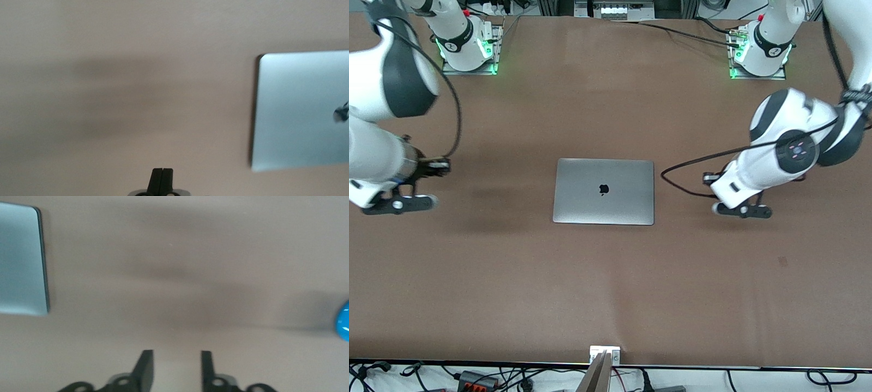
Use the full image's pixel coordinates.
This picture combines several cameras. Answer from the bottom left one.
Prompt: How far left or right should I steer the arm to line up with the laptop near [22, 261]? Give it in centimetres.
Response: 29.5cm left

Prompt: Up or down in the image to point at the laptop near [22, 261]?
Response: up

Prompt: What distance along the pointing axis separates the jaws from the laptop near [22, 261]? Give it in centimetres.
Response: around 26.3cm

